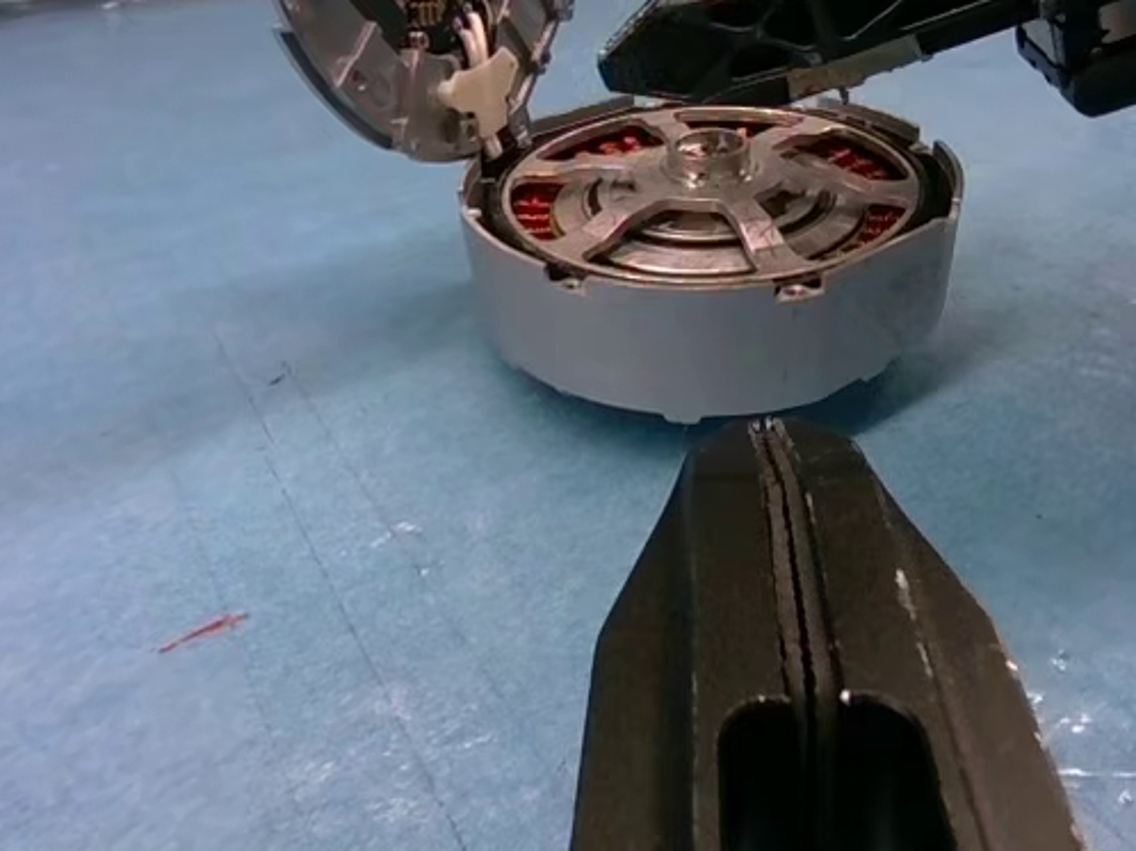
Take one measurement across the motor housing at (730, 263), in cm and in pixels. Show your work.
Actual span ≈ 8.4 cm
Edges: (471, 263), (950, 263)
Span in the image = 950 - 471 = 479 px
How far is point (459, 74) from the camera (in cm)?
17.3
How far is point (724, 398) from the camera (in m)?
0.147
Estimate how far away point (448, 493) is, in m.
0.148
